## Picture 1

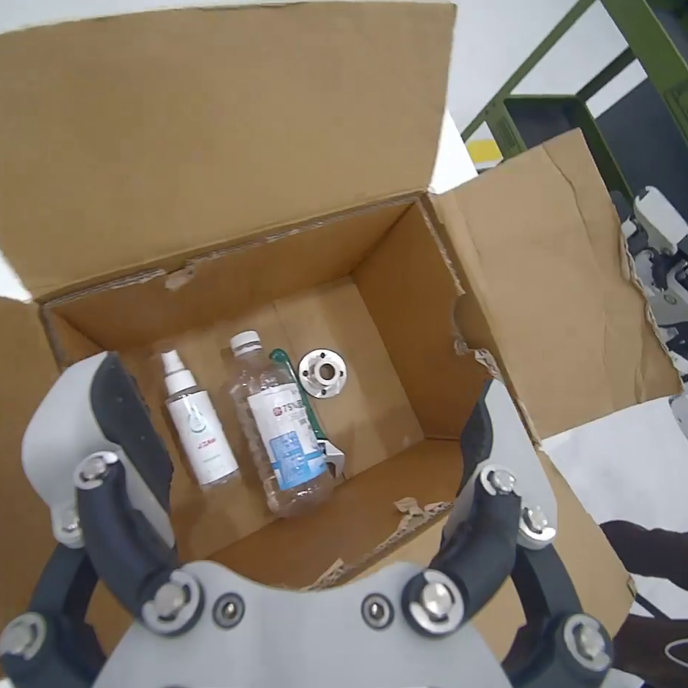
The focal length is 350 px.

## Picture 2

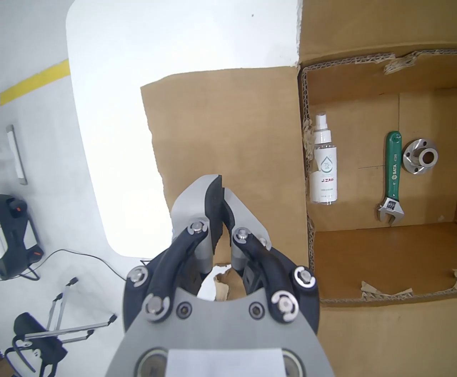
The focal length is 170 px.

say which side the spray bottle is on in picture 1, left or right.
Left.
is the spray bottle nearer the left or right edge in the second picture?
Right.
